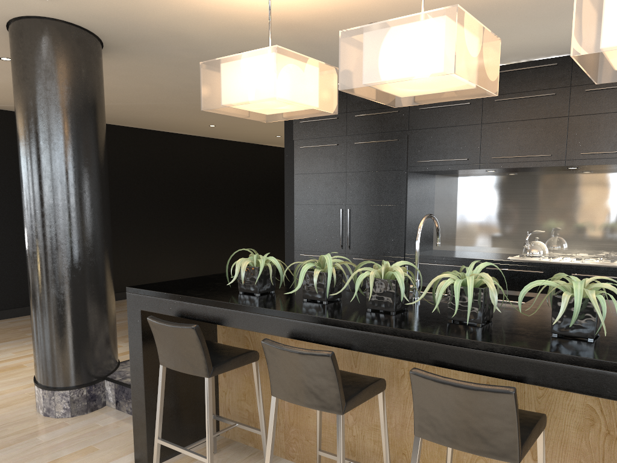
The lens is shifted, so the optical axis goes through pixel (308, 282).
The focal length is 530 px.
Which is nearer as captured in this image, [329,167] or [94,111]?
[94,111]

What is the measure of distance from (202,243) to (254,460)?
23.2ft

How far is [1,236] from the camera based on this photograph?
7003 mm

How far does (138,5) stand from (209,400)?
2.42 metres

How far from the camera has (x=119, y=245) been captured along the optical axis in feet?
27.7

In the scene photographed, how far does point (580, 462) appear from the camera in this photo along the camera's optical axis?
7.34 ft

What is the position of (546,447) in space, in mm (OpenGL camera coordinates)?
(1034, -718, -2313)

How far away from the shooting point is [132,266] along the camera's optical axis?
868 cm

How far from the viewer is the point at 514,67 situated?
456cm

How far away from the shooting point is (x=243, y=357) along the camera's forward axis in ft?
9.31

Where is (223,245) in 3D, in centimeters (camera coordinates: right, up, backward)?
(-164, 71, -1029)

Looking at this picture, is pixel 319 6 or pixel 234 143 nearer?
pixel 319 6

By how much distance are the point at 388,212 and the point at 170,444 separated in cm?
341

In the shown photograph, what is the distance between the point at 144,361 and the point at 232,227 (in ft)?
24.9

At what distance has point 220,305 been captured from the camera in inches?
102

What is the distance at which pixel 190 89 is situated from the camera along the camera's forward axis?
5662 millimetres

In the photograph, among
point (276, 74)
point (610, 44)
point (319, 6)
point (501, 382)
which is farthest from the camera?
point (319, 6)

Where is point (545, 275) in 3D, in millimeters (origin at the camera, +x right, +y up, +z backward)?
(2055, 58, -4609)

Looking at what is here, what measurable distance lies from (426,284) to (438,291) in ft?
3.33

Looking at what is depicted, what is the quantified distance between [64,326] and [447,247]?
3.91m

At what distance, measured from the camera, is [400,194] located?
533 cm

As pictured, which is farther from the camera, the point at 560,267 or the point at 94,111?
the point at 560,267

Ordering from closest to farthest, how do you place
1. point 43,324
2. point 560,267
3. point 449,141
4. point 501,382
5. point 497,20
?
point 501,382 → point 497,20 → point 43,324 → point 560,267 → point 449,141
